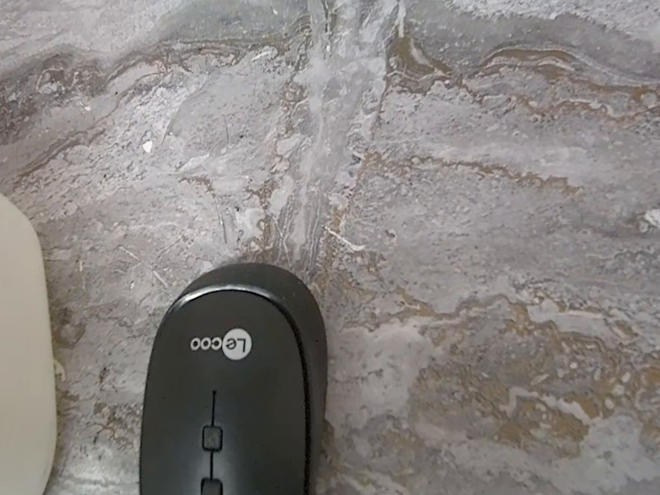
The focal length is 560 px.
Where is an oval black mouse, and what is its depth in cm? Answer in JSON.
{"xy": [226, 423], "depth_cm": 17.4}
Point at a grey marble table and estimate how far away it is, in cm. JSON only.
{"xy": [620, 248], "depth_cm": 18.5}
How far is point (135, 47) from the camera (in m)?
0.29
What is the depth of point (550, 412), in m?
0.17
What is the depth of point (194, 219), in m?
0.24
